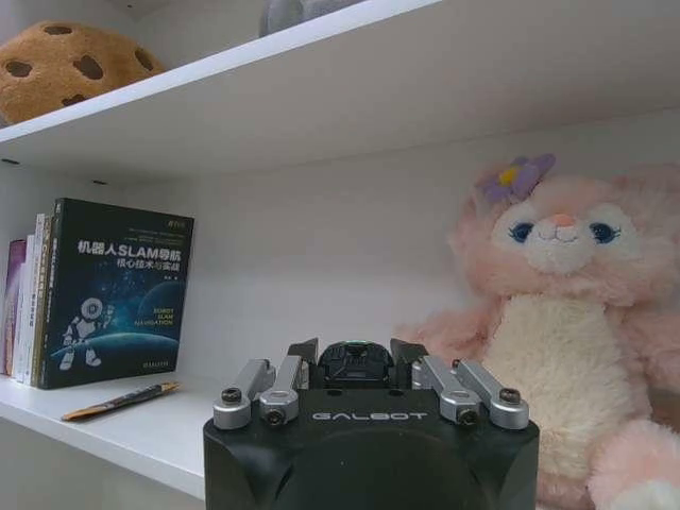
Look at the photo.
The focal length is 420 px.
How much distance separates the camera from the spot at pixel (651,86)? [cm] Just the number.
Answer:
34.4
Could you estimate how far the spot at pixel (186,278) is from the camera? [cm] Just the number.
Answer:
68.7
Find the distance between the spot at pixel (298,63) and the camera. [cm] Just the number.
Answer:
32.4
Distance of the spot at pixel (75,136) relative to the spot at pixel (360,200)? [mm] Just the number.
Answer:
365
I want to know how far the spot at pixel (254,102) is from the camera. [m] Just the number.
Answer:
0.396
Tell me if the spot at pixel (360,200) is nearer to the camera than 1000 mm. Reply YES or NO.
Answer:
YES
